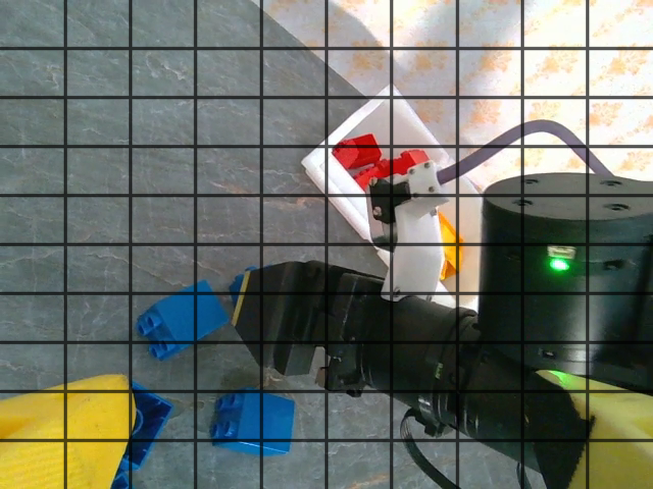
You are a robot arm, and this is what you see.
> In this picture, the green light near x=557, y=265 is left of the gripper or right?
right
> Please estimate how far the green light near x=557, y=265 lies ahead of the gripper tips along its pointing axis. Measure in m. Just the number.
0.045
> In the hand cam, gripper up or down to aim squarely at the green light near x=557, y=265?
up
